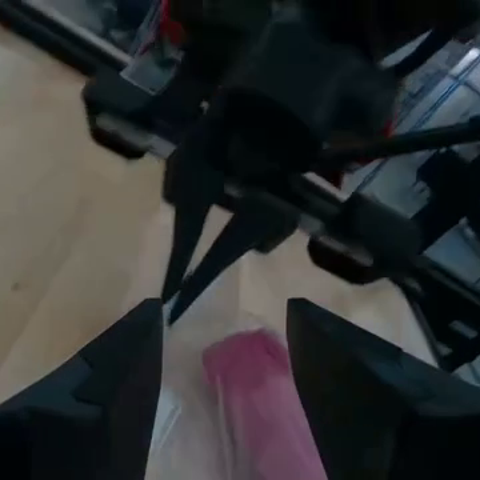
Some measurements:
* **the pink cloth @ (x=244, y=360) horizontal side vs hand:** right
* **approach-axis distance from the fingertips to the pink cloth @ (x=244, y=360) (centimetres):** 15.0
